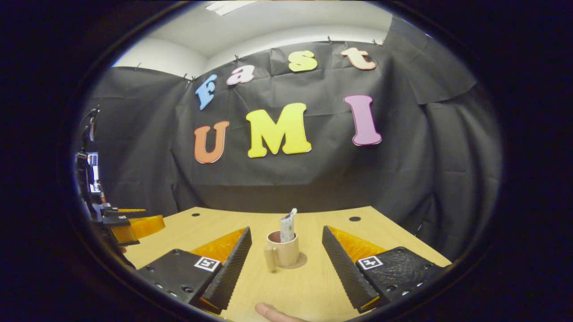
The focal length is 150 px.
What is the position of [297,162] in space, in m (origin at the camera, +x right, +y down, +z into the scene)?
(0.047, -0.012, 0.711)

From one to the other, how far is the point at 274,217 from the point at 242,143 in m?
0.495

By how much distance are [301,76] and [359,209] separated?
0.948 metres

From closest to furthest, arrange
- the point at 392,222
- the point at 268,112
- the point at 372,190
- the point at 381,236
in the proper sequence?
the point at 381,236 → the point at 392,222 → the point at 372,190 → the point at 268,112

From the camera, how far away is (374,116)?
0.580 m

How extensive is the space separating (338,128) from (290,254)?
0.628 meters

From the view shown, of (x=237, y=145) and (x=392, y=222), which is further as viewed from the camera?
(x=237, y=145)

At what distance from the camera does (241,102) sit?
2.830 feet

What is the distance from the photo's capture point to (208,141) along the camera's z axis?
870mm

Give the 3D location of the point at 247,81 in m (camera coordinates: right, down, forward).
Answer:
(-0.301, -0.706, 0.874)

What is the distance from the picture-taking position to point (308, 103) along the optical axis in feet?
2.396

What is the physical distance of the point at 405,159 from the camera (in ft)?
1.748

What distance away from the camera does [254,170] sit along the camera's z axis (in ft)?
2.466

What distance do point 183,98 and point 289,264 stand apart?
5.761ft

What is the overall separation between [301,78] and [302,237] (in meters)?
0.978

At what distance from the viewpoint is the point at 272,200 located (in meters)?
0.716

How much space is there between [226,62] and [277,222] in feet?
5.387

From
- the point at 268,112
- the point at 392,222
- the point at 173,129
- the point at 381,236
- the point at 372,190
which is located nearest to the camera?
the point at 381,236

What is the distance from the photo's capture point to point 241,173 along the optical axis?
0.761 m

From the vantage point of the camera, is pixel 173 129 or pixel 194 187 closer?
pixel 194 187

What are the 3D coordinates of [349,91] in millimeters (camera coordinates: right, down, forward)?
(341, -456, 643)

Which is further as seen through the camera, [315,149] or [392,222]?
[315,149]

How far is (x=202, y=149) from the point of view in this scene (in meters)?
0.865
